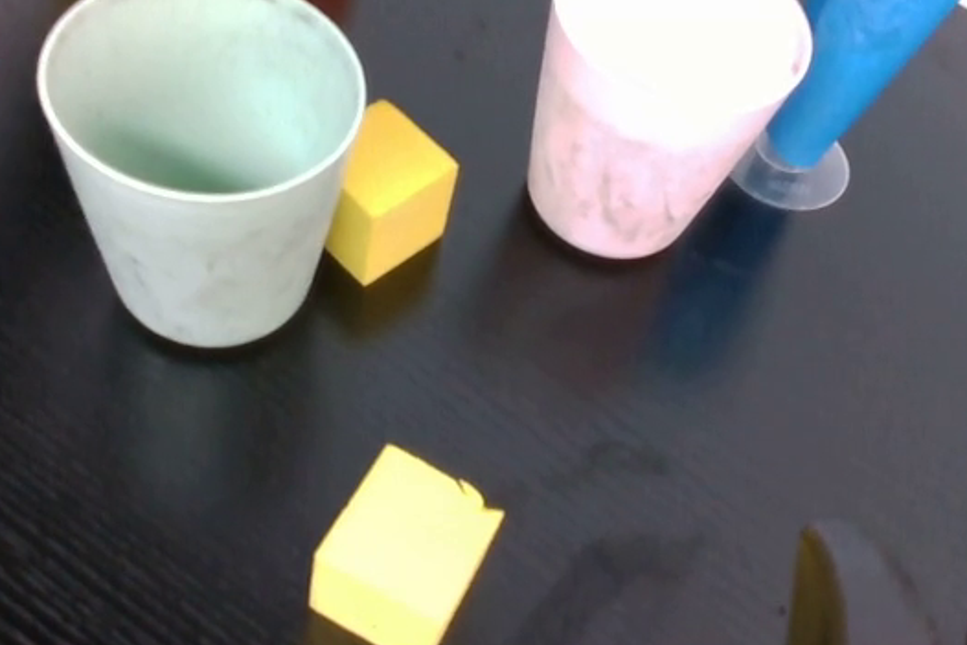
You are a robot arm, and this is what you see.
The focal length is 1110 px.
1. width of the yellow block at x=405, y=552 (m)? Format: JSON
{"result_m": 0.037}
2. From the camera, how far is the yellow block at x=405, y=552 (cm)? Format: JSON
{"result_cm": 27.8}
